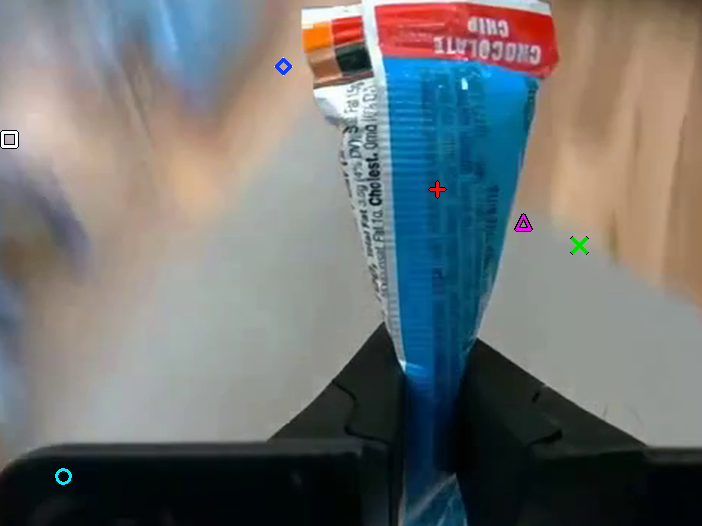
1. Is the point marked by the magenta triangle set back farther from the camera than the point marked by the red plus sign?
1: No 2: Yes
2
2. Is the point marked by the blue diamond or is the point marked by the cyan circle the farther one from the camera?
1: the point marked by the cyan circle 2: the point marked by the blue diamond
2
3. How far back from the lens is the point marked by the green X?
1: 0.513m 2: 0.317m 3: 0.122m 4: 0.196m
2
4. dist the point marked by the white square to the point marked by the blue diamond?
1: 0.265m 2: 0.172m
2
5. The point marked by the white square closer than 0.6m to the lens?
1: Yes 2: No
1
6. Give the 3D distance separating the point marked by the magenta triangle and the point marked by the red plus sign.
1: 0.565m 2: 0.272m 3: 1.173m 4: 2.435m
2
